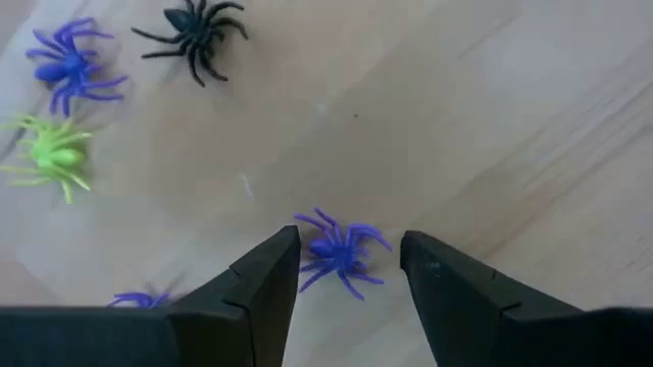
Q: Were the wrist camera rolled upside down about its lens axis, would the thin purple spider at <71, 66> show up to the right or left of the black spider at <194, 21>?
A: right
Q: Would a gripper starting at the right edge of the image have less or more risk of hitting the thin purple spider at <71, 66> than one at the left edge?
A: less
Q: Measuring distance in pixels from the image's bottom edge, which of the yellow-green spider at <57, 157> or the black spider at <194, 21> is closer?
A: the yellow-green spider
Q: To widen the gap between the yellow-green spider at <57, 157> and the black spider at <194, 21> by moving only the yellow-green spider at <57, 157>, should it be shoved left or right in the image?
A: left
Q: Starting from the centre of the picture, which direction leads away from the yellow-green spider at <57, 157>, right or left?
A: right
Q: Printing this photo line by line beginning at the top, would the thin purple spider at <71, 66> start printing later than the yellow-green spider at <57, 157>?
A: no
